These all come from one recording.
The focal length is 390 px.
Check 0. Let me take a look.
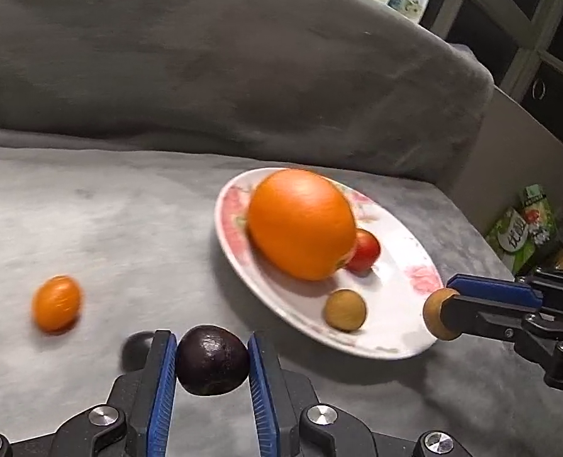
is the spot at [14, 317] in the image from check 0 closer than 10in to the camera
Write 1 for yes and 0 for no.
1
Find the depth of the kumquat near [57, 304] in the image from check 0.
Approximately 6.2in.
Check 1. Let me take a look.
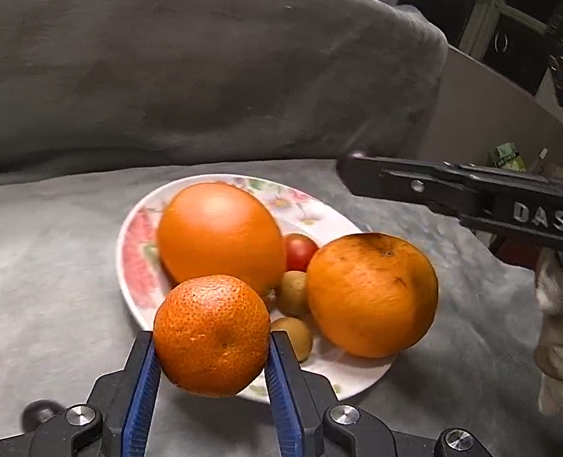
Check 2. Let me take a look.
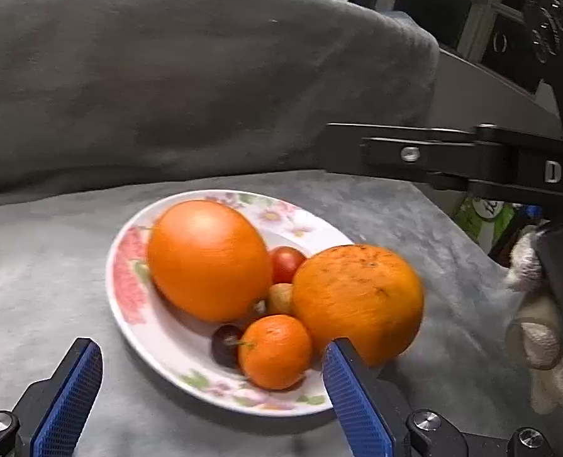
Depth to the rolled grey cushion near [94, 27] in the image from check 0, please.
Approximately 8.8in.
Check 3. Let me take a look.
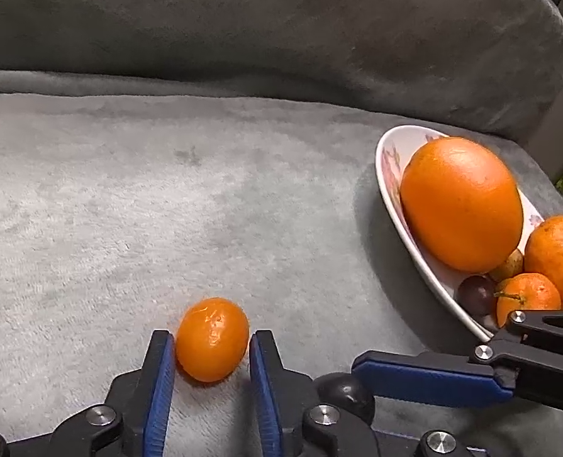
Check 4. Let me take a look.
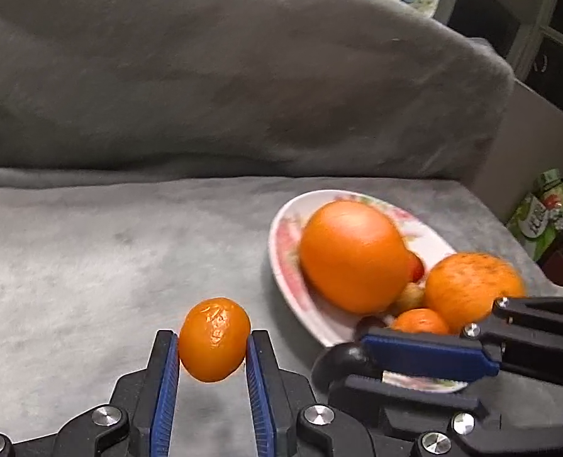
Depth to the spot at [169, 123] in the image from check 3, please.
Approximately 8.0in.
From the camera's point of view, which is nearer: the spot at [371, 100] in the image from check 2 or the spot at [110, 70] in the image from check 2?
The spot at [110, 70] in the image from check 2.
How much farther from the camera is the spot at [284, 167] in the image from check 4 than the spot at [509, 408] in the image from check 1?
5.1in.
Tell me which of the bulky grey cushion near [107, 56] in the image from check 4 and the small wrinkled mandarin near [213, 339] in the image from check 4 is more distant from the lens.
The bulky grey cushion.
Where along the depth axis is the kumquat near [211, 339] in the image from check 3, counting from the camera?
Approximately 4.5in.
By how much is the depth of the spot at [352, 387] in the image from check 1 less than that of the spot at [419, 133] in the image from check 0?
11.2in.
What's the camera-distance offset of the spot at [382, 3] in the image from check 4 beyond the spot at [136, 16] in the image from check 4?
Approximately 3.6in.
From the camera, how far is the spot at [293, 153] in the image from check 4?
Approximately 14.0in.
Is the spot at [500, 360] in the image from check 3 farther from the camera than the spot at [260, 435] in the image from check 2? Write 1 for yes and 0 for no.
0
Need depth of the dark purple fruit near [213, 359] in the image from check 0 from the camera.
Approximately 4.2in.
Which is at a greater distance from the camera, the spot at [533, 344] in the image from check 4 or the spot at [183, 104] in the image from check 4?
The spot at [183, 104] in the image from check 4.
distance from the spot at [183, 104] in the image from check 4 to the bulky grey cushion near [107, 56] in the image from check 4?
Approximately 2.6in.
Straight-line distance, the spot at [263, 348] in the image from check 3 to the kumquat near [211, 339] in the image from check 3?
Approximately 0.7in.
